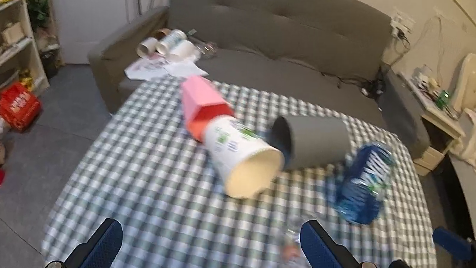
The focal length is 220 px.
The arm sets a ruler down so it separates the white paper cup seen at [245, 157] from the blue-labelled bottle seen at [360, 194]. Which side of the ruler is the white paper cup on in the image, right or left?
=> left
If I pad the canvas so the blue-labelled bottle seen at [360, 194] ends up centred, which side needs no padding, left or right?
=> left
